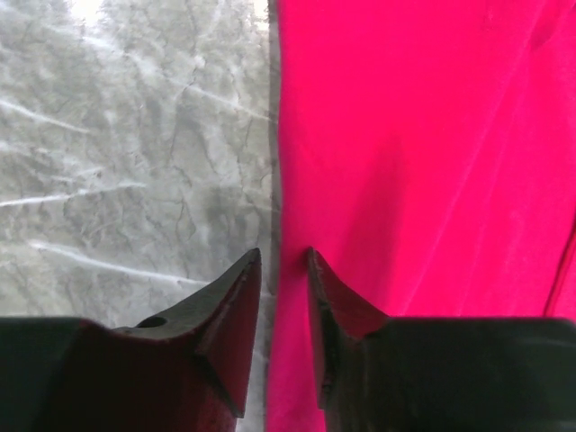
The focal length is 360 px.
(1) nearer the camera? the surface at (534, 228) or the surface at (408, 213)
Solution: the surface at (408, 213)
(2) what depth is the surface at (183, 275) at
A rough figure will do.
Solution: 155 mm
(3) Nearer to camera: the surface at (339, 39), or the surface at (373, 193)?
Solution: the surface at (339, 39)
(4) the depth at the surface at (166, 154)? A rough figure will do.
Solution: 135 mm
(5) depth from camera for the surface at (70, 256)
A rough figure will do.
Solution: 141 mm
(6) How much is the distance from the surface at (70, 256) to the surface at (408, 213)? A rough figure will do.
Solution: 143 mm
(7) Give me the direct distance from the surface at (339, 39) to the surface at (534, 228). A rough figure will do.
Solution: 141 mm
